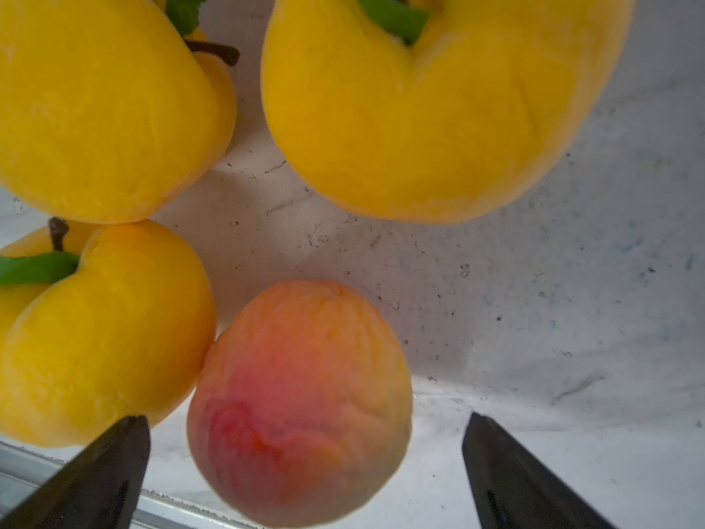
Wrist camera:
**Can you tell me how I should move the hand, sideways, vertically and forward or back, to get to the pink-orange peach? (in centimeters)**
You'd move 0.2 centimeters left, 2.2 centimeters up and 0.8 centimeters back.

